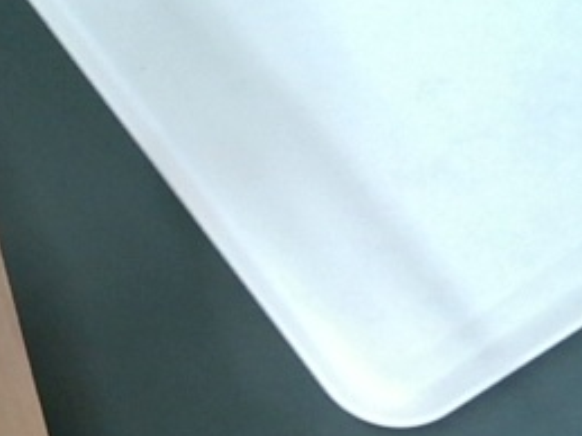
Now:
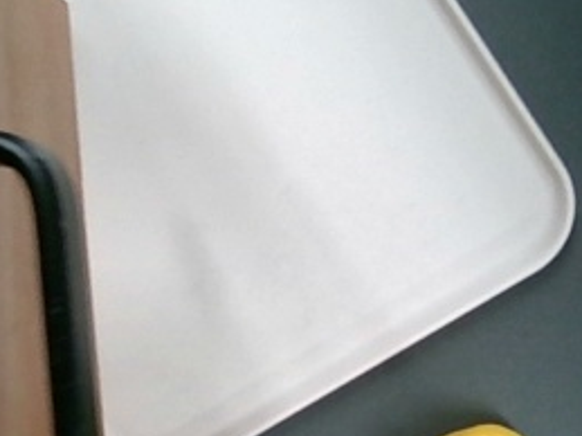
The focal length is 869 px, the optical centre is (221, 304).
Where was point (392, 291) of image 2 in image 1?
out of view
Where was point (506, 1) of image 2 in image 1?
out of view
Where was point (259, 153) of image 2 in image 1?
out of view
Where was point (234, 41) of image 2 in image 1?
out of view
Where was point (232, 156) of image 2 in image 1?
out of view
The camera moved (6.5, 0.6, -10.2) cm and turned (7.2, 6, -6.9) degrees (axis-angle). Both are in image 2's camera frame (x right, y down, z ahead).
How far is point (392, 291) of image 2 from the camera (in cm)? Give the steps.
Same point in image 1: out of view, so can't triangulate
Depth ~ 42.4 cm
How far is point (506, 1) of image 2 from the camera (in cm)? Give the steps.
Same point in image 1: out of view, so can't triangulate
Depth ~ 40.6 cm
